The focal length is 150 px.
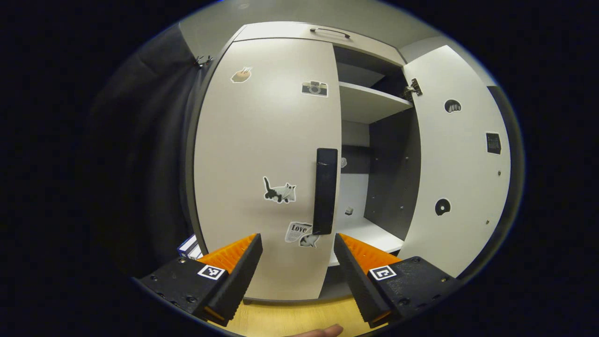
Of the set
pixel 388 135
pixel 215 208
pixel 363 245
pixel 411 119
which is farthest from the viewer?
pixel 388 135

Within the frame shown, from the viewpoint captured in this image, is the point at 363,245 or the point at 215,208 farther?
the point at 215,208

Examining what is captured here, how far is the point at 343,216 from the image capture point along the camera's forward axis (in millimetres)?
590

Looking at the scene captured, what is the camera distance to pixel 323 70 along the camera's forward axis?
227 mm

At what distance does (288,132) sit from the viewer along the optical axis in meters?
0.227

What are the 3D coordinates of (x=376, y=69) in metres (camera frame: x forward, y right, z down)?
(0.329, 0.253, -0.375)

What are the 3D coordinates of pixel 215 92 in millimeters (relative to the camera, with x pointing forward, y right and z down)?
(208, -153, -163)

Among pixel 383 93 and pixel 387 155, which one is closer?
pixel 383 93

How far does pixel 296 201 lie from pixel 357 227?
1.262 feet

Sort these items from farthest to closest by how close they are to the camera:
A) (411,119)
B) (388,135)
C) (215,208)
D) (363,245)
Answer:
(388,135) → (411,119) → (215,208) → (363,245)

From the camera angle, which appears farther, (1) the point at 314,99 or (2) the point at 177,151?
(2) the point at 177,151

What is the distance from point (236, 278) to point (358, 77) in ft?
2.140

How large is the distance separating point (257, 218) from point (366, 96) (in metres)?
0.397

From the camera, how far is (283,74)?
0.722 ft

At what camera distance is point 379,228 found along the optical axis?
45.1cm

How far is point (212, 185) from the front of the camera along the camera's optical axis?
219 millimetres

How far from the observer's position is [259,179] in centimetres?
22.7

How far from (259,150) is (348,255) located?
198mm

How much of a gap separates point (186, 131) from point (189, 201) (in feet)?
2.069

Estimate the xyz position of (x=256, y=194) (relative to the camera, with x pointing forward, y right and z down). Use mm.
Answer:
(228, -68, 42)

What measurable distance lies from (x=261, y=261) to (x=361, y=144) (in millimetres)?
575

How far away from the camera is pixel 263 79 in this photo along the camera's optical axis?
0.217m

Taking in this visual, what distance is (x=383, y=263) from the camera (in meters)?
0.076
